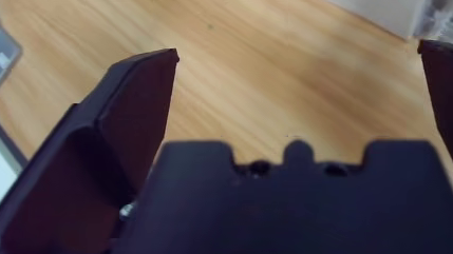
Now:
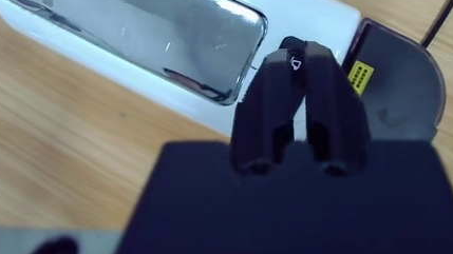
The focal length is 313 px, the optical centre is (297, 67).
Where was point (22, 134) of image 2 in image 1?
[113, 39]
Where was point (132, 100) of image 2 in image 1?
[225, 14]
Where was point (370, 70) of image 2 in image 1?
out of view
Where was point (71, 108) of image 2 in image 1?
[166, 17]
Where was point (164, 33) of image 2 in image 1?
out of view
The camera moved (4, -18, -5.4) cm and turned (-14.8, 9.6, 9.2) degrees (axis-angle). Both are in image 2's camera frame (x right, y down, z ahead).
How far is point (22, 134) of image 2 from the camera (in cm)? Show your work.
Match in image 1: (113, 39)
Lens distortion: small
Without the rotation = (113, 39) rotated by (14.8, -9.6, -9.2) degrees = (12, -15)
Shift in y = -15 - 134 = -149 px
Pixels from centre = -15 - 67 = -82 px
Depth = (focal length × move down - pixels from centre × move ahead) / shift = (313 × (-18) - (-82) × (-5.4)) / (-149) = (-5634 - 442.8) / (-149) = -6076.8 / (-149) = 40.8 cm
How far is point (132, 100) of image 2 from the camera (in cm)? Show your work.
Match in image 1: (225, 14)
Lens distortion: small
Without the rotation = (225, 14) rotated by (14.8, -9.6, -9.2) degrees = (143, -62)
Shift in y = -62 - 100 = -162 px
Pixels from centre = -62 - 67 = -129 px
Depth = (focal length × move down - pixels from centre × move ahead) / shift = (313 × (-18) - (-129) × (-5.4)) / (-162) = (-5634 - 696.6) / (-162) = -6330.6 / (-162) = 39.1 cm
